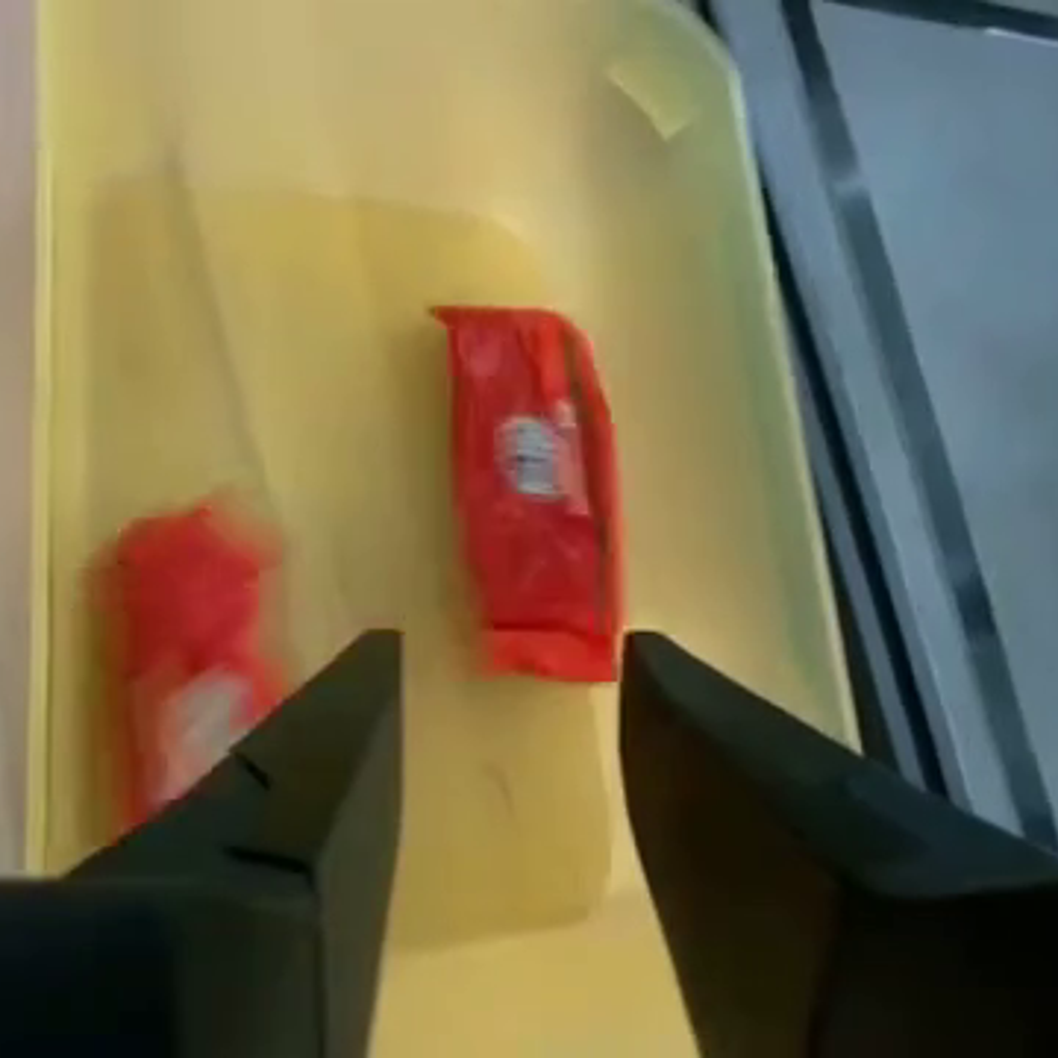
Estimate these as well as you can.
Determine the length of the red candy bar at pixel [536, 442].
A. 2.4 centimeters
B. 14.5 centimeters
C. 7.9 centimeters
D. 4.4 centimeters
C
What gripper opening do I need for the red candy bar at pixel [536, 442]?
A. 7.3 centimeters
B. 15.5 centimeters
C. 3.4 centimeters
C
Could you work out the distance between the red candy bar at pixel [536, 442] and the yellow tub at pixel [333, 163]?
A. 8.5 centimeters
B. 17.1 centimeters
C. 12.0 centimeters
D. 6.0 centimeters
A
